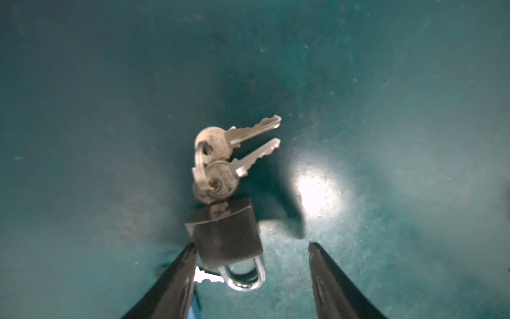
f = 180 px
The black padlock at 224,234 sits 22 mm from the gripper's fingertips.
